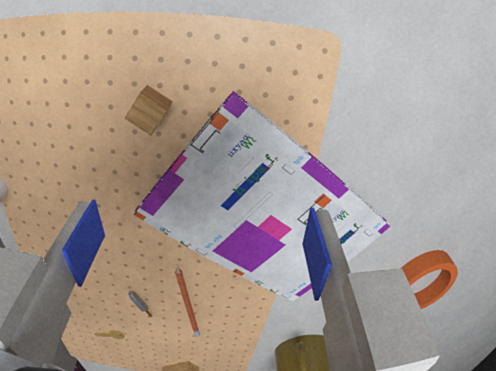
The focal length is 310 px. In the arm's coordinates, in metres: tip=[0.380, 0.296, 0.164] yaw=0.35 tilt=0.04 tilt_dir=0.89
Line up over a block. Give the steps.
Block: at (148, 110)
Going straight down, the gripper lands at: (213, 100)
Error right in the picture ≈ -0.045 m
Error up in the picture ≈ 0.000 m
Picture right, in the arm's axes = (cos(yaw), sin(yaw)) = (cos(0.35), sin(0.35)) = (0.939, 0.343)
Picture up, in the arm's axes = (-sin(yaw), cos(yaw)) = (-0.343, 0.939)
Move = error right × picture right + error up × picture up = -0.045 × (0.939, 0.343) + 0.000 × (-0.343, 0.939) = (-0.042, -0.015) m
Target = tip + move = (0.380, 0.296) + (-0.042, -0.015) = (0.338, 0.281) m
Distance to move = √((-0.042)² + (-0.015)²) = 0.045 m
Lined up to begin with (within 0.02 m)? 0.045 ≥ 0.02, so no
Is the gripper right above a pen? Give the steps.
Pen: at (187, 301)
Going straight down, the gripper lands at: (213, 100)
Error right in the picture ≈ -0.032 m
Error up in the picture ≈ -0.230 m
Picture right, in the arm's axes = (cos(yaw), sin(yaw)) = (cos(0.35), sin(0.35)) = (0.939, 0.343)
Picture up, in the arm's axes = (-sin(yaw), cos(yaw)) = (-0.343, 0.939)
Move = error right × picture right + error up × picture up = -0.032 × (0.939, 0.343) + (-0.230) × (-0.343, 0.939) = (0.049, -0.227) m
Target = tip + move = (0.380, 0.296) + (0.049, -0.227) = (0.429, 0.069) m
Distance to move = √(0.049² + (-0.227)²) = 0.232 m
Lined up (within 0.02 m)? 0.232 ≥ 0.02, so no
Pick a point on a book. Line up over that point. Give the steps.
Book: at (254, 200)
Going straight down, the gripper lands at: (213, 100)
Error right in the picture ≈ 0.035 m
Error up in the picture ≈ -0.083 m
Picture right, in the arm's axes = (cos(yaw), sin(yaw)) = (cos(0.35), sin(0.35)) = (0.939, 0.343)
Picture up, in the arm's axes = (-sin(yaw), cos(yaw)) = (-0.343, 0.939)
Move = error right × picture right + error up × picture up = 0.035 × (0.939, 0.343) + (-0.083) × (-0.343, 0.939) = (0.061, -0.066) m
Target = tip + move = (0.380, 0.296) + (0.061, -0.066) = (0.441, 0.230) m
Distance to move = √(0.061² + (-0.066)²) = 0.090 m
Lined up to begin with (within 0.02 m)? 0.090 ≥ 0.02, so no
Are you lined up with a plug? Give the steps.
Plug: at (139, 303)
Going straight down, the gripper lands at: (213, 100)
Error right in the picture ≈ -0.089 m
Error up in the picture ≈ -0.238 m
Picture right, in the arm's axes = (cos(yaw), sin(yaw)) = (cos(0.35), sin(0.35)) = (0.939, 0.343)
Picture up, in the arm's axes = (-sin(yaw), cos(yaw)) = (-0.343, 0.939)
Move = error right × picture right + error up × picture up = -0.089 × (0.939, 0.343) + (-0.238) × (-0.343, 0.939) = (-0.002, -0.254) m
Target = tip + move = (0.380, 0.296) + (-0.002, -0.254) = (0.378, 0.042) m
Distance to move = √((-0.002)² + (-0.254)²) = 0.254 m
Lined up (within 0.02 m)? 0.254 ≥ 0.02, so no
